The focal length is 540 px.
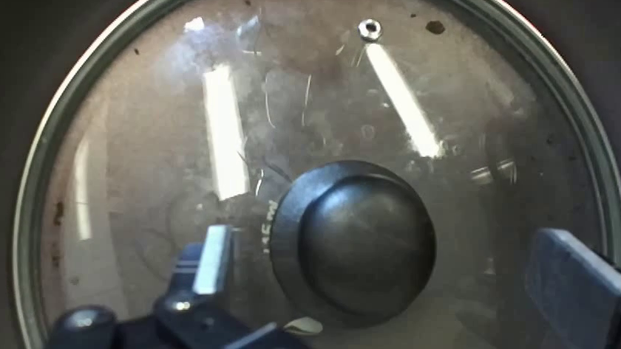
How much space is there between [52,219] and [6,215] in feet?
0.056

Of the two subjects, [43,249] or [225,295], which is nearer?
[225,295]

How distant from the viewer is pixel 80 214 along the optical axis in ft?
0.704

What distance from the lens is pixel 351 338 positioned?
22.7 cm

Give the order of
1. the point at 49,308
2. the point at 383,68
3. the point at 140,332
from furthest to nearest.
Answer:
the point at 383,68 > the point at 49,308 > the point at 140,332

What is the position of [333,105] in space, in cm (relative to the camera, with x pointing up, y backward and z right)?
(2.9, -23.2, 0.9)

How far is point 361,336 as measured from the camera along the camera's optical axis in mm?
228

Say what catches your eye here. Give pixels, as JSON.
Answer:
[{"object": "glass lid", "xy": [306, 105]}]

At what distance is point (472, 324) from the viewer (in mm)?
235

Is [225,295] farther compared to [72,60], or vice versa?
[72,60]

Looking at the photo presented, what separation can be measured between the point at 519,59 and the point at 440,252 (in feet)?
0.294

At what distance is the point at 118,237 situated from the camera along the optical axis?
0.216m

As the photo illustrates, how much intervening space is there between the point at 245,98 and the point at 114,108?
0.179 feet

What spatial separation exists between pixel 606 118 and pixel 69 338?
0.723ft

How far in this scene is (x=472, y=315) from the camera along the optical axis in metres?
0.236

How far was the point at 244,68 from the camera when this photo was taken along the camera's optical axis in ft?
0.751

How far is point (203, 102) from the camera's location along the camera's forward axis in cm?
22.5

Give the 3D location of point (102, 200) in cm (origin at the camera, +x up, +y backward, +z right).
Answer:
(-1.1, -21.6, -8.5)
